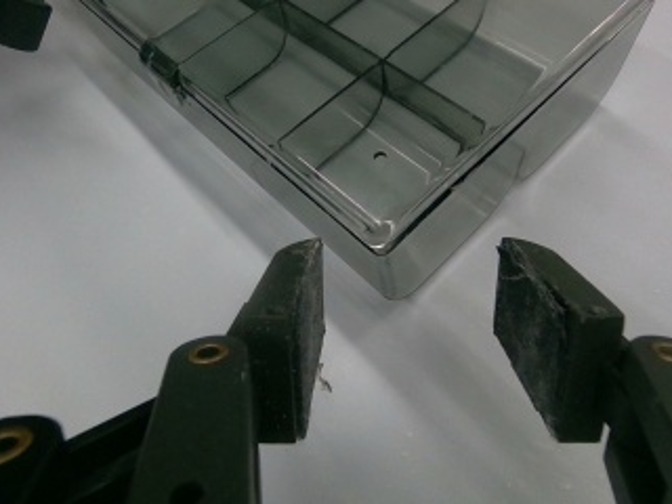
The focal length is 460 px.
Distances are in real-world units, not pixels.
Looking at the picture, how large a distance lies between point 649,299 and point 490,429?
6.5cm

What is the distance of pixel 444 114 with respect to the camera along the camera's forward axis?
15.8 cm

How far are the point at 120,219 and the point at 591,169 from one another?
0.583ft

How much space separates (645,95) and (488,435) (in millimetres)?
144

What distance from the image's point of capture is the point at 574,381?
0.07 meters

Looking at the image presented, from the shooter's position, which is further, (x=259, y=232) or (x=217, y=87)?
(x=217, y=87)

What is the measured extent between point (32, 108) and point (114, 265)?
0.10 metres

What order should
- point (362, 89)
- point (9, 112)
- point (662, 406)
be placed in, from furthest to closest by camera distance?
1. point (9, 112)
2. point (362, 89)
3. point (662, 406)

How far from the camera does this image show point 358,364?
0.14 metres

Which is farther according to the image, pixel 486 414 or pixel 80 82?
pixel 80 82

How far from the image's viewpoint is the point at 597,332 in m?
0.07

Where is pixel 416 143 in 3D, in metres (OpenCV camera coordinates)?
(0.031, -0.041, 0.171)

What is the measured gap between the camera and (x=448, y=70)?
18.7cm

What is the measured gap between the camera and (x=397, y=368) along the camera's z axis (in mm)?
138

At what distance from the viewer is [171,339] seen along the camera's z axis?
0.16 m

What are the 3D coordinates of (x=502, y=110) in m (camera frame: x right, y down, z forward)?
(0.065, -0.055, 0.172)

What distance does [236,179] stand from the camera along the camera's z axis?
0.18 meters
